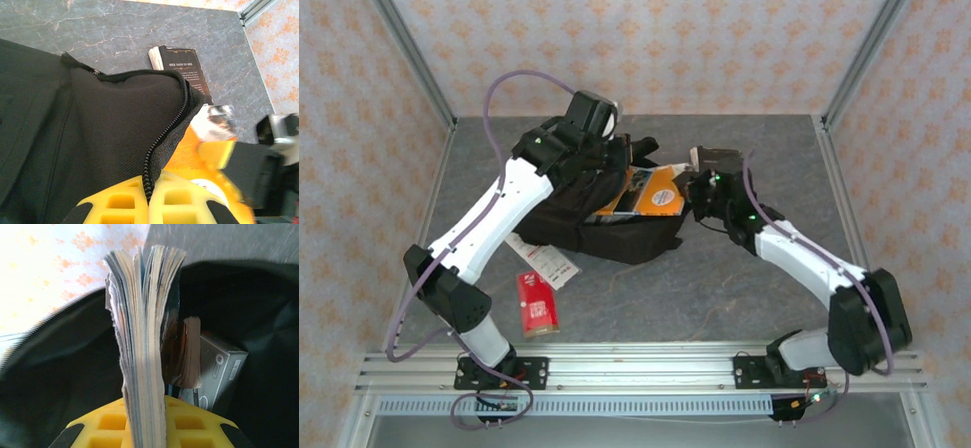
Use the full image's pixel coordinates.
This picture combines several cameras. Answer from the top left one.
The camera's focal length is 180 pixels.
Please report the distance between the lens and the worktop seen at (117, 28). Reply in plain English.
Maybe 44.9 cm.
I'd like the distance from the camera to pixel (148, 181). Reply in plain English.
Close to 7.9 cm.
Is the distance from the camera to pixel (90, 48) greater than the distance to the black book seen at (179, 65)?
no
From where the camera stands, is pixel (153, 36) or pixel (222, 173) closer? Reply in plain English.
That's pixel (222, 173).
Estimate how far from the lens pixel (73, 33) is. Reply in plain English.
Roughly 40.4 cm.
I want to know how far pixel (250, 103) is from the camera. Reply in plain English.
Maybe 55.1 cm.
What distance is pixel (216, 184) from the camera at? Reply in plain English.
Pixel (216, 184) sits about 19.2 cm away.
